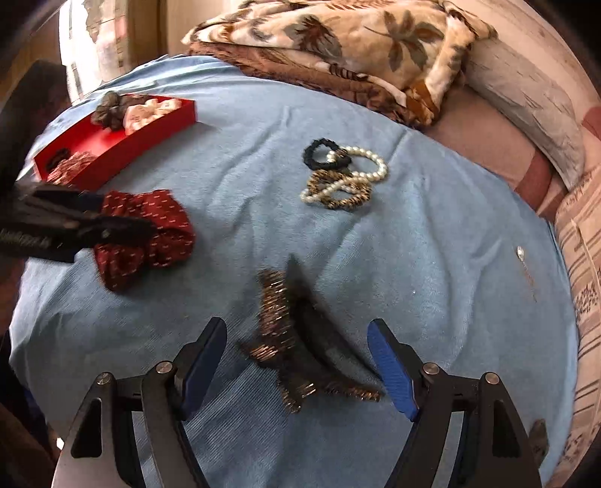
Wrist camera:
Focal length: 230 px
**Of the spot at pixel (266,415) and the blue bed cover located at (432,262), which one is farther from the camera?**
Probably the blue bed cover located at (432,262).

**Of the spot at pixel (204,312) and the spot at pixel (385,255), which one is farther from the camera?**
Probably the spot at pixel (385,255).

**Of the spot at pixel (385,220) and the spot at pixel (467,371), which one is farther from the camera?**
Probably the spot at pixel (385,220).

